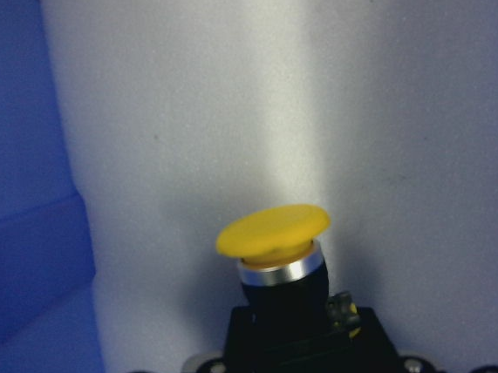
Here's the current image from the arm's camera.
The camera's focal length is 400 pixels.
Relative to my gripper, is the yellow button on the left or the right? left
